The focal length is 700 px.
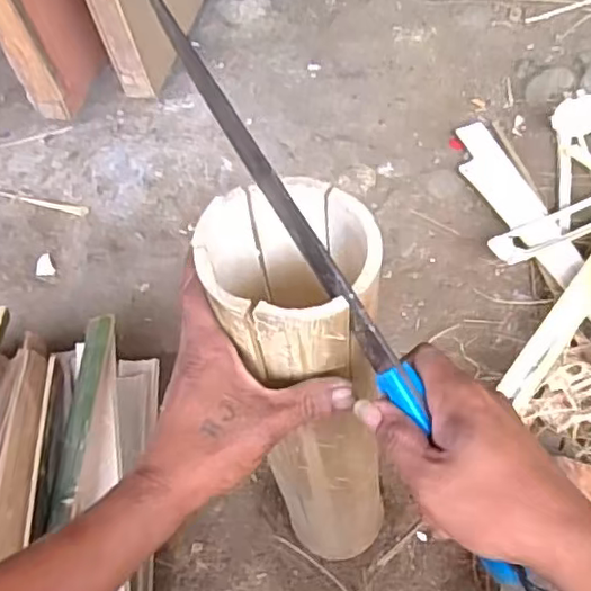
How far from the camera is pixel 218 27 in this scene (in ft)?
4.419

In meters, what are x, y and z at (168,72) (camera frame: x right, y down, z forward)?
(-0.206, -0.365, 1.177)

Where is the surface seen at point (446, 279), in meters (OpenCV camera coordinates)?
(0.215, -0.022, 0.983)

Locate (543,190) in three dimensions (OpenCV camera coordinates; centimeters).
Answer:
(37.6, -15.8, 104.4)

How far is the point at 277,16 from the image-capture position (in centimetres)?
136.0

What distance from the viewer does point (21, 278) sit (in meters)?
1.058

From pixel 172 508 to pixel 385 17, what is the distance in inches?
46.37

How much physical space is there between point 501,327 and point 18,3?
0.799 metres

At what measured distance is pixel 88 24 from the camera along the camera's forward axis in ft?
3.771

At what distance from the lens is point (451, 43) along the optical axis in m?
1.284

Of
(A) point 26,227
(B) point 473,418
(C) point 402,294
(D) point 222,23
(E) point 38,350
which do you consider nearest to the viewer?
(B) point 473,418

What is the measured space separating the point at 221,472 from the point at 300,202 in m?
0.163

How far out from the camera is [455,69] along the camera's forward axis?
124.8cm

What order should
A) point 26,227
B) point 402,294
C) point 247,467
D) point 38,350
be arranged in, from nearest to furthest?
1. point 247,467
2. point 38,350
3. point 402,294
4. point 26,227

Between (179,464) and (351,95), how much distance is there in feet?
3.162

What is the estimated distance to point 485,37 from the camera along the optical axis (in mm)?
1291

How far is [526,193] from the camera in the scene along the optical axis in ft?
3.351

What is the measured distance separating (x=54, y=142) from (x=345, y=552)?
849mm

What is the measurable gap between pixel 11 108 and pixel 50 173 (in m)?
0.221

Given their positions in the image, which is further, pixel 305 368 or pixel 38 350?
pixel 38 350

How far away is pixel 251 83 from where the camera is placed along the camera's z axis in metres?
1.236

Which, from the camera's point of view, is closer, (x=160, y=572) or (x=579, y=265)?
(x=160, y=572)

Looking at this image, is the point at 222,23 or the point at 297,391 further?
the point at 222,23
